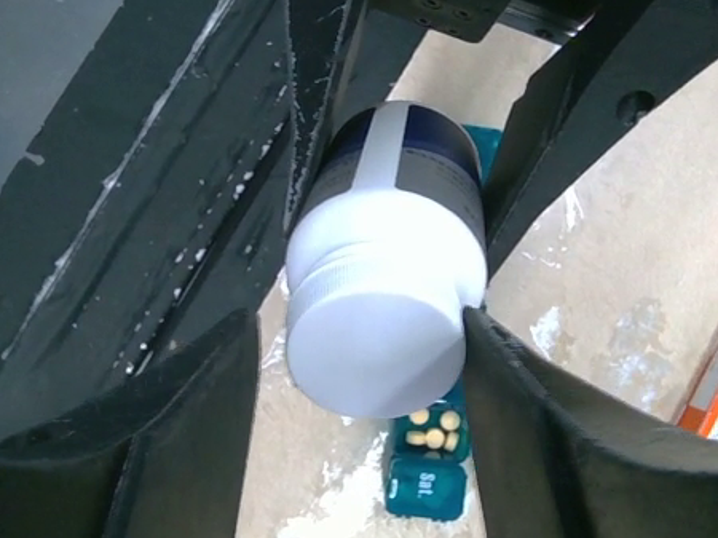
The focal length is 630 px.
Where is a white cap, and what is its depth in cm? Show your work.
Position in the image: (375, 334)
Edges: (289, 335), (463, 335)
Apparent size = 463 - 289 = 174 px
Actual size ≈ 3.6 cm
Distance = focal length · actual size / apparent size = 630 · 3.6 / 174 = 13.0 cm
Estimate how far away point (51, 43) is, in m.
0.338
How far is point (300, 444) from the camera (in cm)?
33.6
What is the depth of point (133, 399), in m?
0.090
